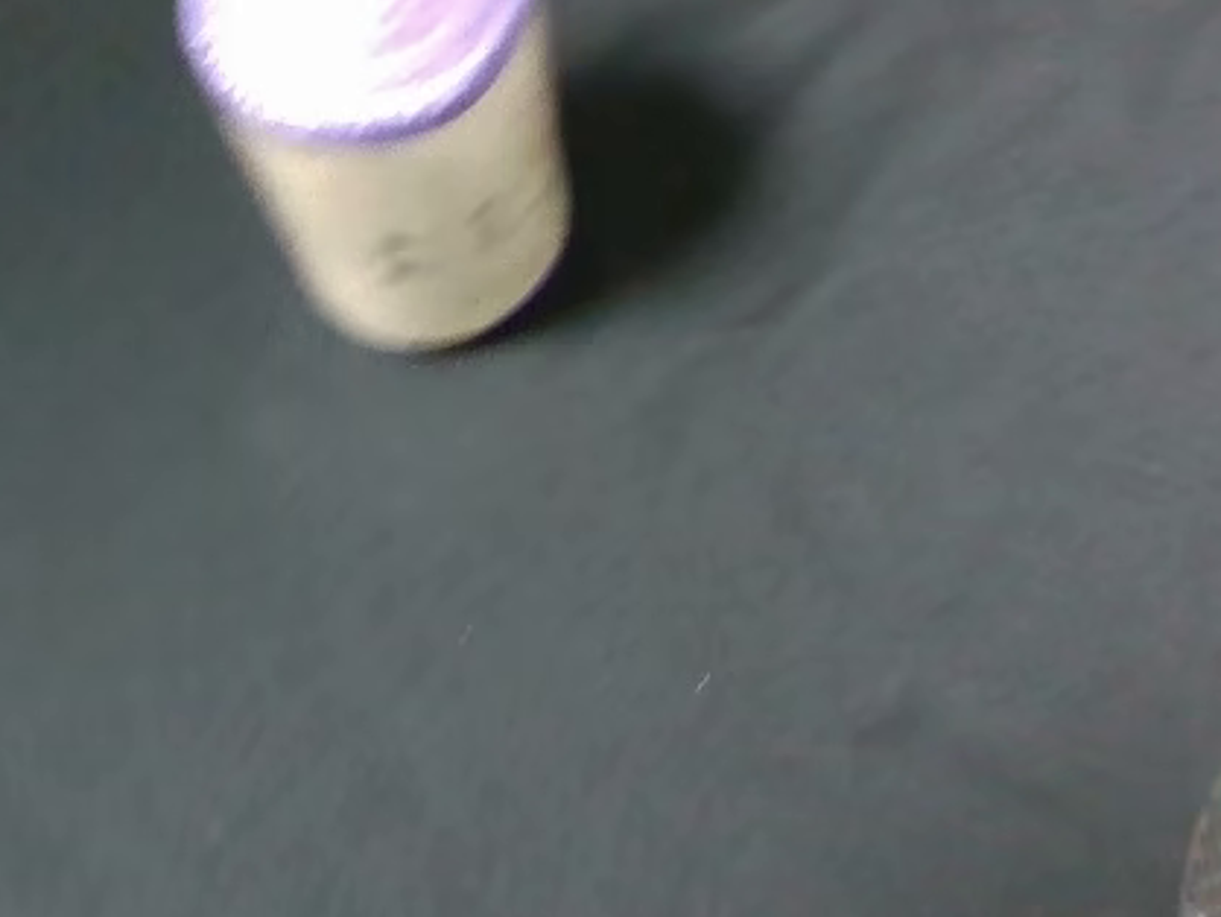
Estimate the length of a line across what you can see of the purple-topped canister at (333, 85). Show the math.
Real size ≈ 7.0 cm
Endpoints: (208, 97), (554, 64)
Size in pixels = √((554 - 208)² + (97 - 64)²) = 348 px
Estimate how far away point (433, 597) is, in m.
0.408
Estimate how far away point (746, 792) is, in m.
0.383
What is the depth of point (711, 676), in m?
0.392
